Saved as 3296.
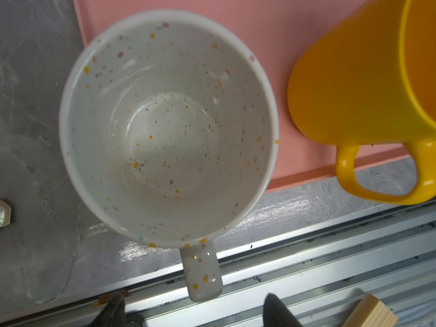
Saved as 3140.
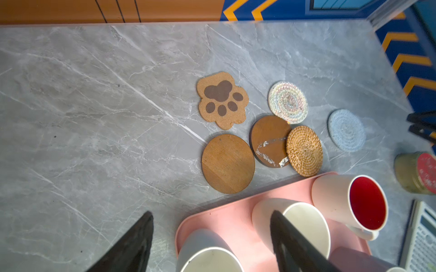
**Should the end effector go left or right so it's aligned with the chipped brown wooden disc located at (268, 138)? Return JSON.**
{"estimate": "right"}

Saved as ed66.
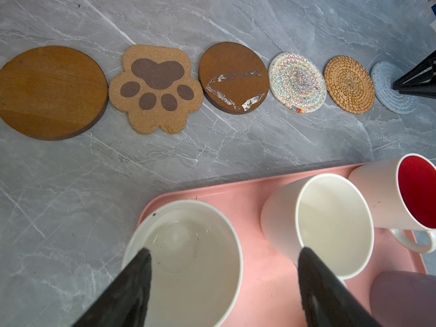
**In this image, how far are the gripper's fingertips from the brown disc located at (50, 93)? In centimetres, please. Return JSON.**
{"estimate_cm": 27.1}

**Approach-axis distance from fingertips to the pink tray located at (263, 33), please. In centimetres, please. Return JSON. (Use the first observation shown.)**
{"estimate_cm": 15.3}

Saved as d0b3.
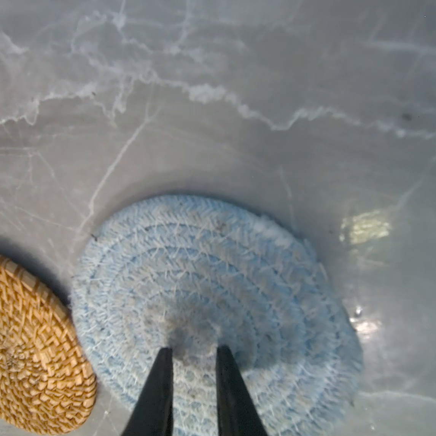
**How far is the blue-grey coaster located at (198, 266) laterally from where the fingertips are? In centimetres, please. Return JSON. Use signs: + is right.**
{"right_cm": 0.1}

